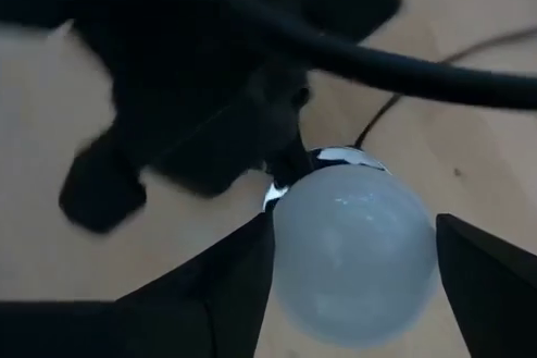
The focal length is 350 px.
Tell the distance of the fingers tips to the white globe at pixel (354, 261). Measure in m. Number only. 0.011
